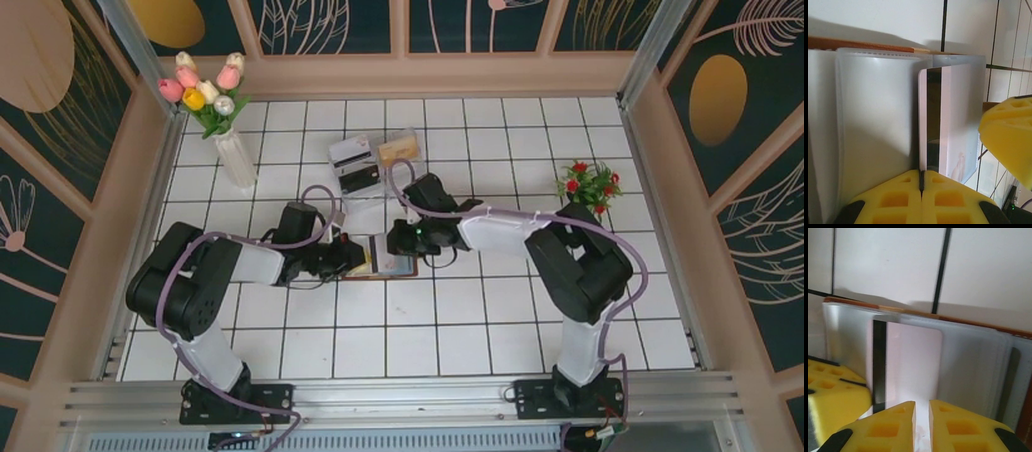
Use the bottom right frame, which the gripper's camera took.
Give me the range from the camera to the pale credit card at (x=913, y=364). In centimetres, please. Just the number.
10.7
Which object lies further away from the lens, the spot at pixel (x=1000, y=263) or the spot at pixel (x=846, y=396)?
spot at pixel (x=846, y=396)
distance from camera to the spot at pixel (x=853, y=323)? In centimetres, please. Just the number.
13.3
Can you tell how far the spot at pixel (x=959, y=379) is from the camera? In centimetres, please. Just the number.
9.6
